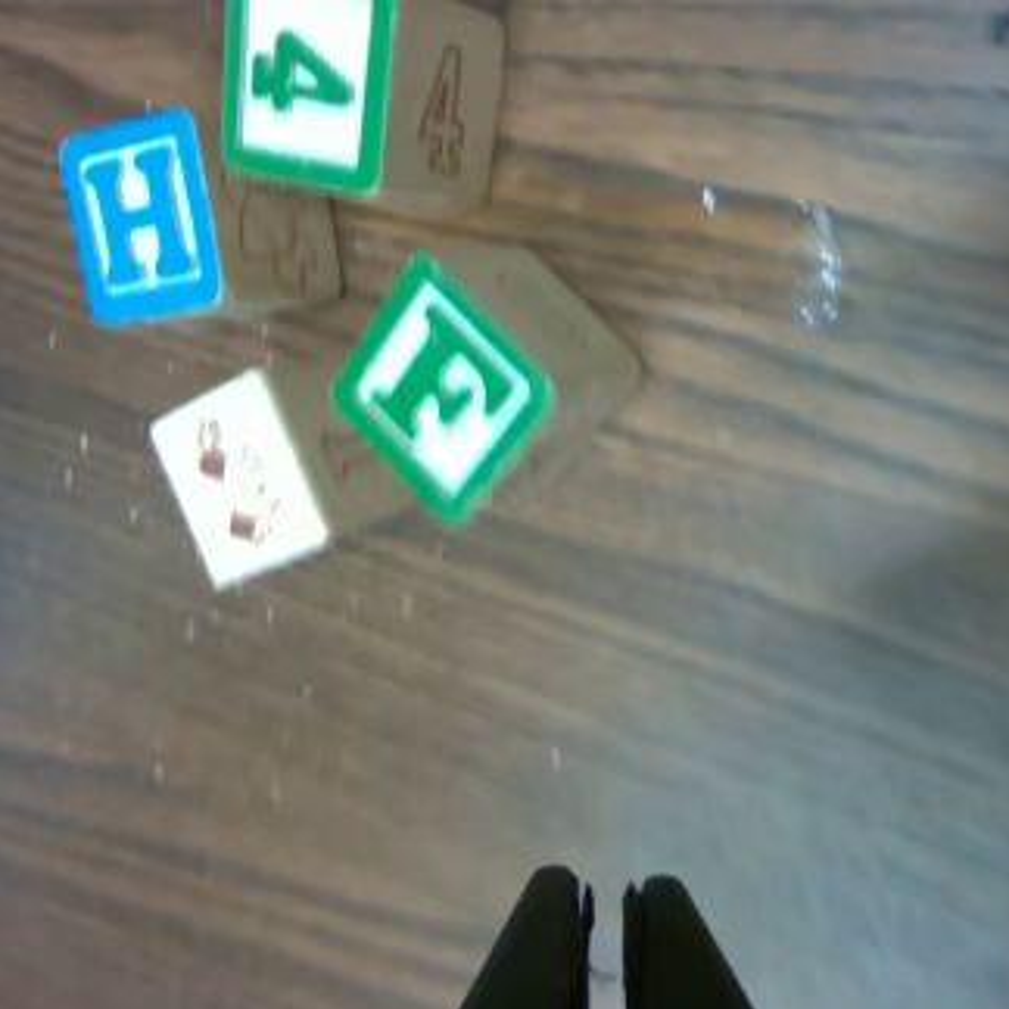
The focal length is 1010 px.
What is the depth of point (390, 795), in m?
0.21
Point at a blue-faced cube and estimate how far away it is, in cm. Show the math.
Position in the image: (200, 244)
Edge pixels: (74, 240), (303, 194)
Size in the image = √((303 - 74)² + (240 - 194)²) = 234 px
Real size ≈ 3.8 cm
Distance = focal length × real size / size in the image = 1010 × 3.8 / 234 = 16.4 cm
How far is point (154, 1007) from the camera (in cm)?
27.0
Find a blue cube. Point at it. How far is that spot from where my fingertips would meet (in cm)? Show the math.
Where the fingertips would meet: at (630, 926), depth ≈ 9.5 cm
Blue cube: at (132, 166), depth ≈ 16.1 cm
Forward = object depth - fingertip depth = 16.1 - 9.5 = 6.6 cm
Right of the fingertips ≈ -8.0 cm
Down from the fingertips ≈ -9.7 cm
Distance = √(forward² + right² + down²) = √(6.6² + (-8.0)² + (-9.7)²) = 14.2 cm
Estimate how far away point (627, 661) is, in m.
0.18
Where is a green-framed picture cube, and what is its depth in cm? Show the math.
Position in the image: (362, 76)
Edge pixels: (226, 93), (497, 108)
Size in the image = √((497 - 226)² + (108 - 93)²) = 271 px
Real size ≈ 4.1 cm
Distance = focal length × real size / size in the image = 1010 × 4.1 / 271 = 15.3 cm
